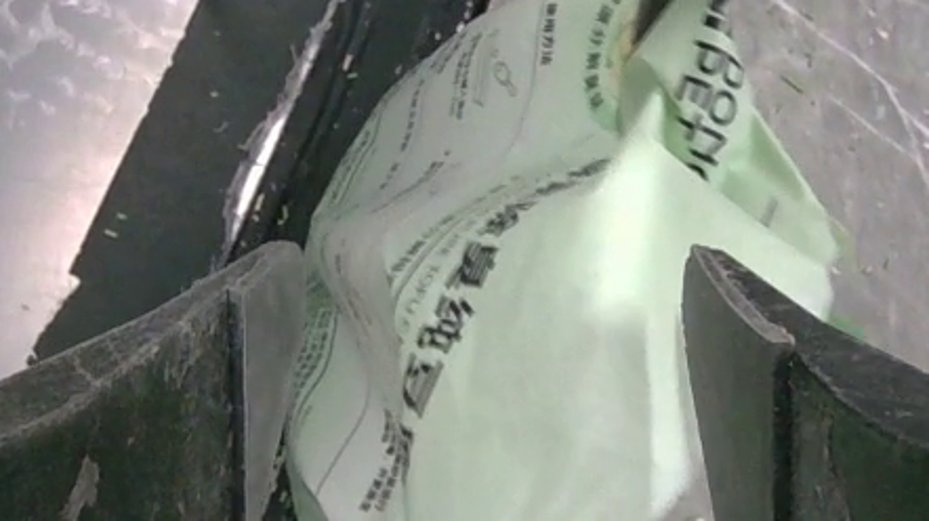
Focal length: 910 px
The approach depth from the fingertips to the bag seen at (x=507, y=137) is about 9 cm.
